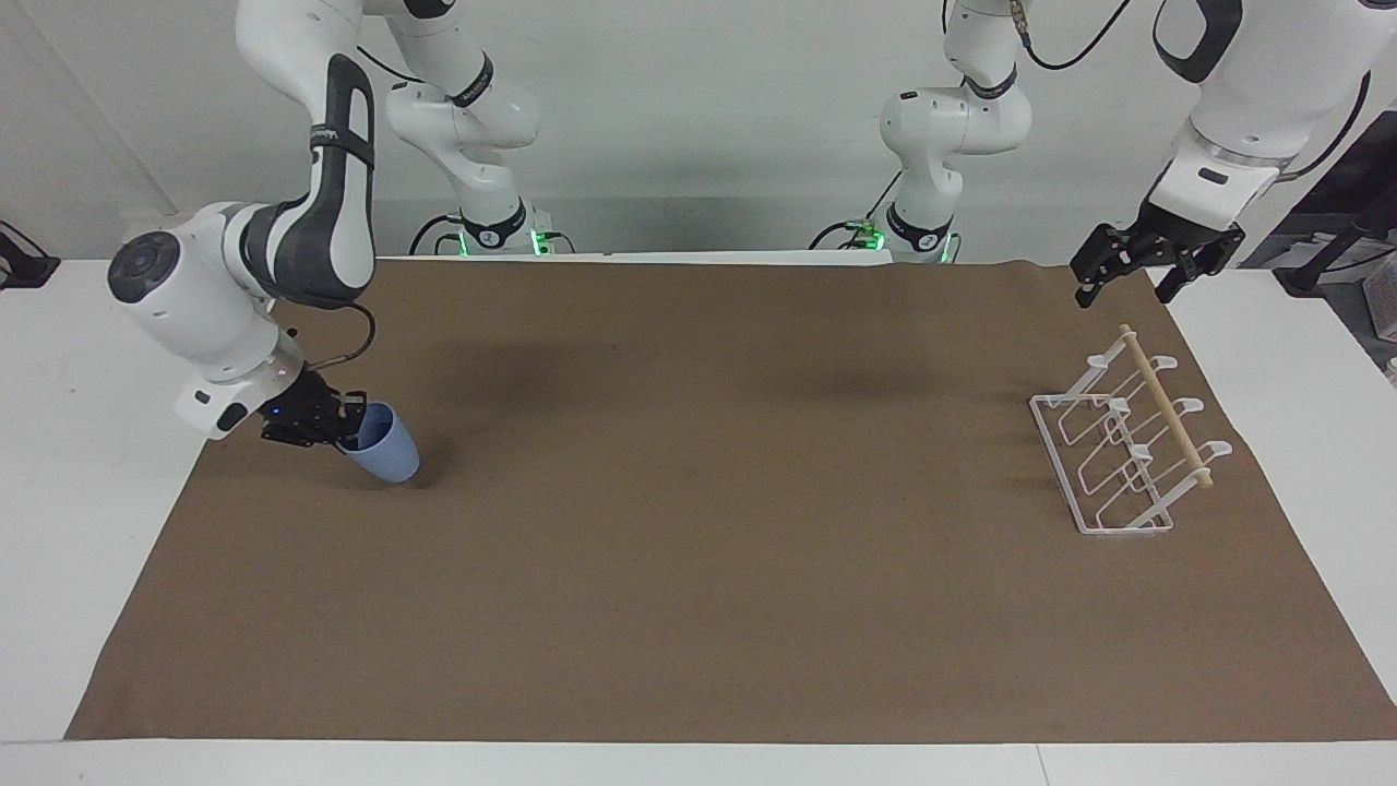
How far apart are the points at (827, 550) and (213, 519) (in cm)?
85.3
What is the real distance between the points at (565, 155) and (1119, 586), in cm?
153.7
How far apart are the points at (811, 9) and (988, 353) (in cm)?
88.9
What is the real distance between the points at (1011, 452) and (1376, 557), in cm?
51.0
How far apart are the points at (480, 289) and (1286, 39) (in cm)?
108.7
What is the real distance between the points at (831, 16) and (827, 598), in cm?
127.0
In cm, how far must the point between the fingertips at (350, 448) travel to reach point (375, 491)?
10.1
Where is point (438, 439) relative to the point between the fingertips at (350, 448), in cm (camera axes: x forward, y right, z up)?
12.7, 6.6, 0.3
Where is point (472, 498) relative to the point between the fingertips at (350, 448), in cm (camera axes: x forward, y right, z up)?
7.1, 13.7, -7.8
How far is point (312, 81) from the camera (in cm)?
66.3
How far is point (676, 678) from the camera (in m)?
0.824
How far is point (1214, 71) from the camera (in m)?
0.551
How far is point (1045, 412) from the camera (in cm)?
105.1
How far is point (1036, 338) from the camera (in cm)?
114.7
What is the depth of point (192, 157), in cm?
172.1
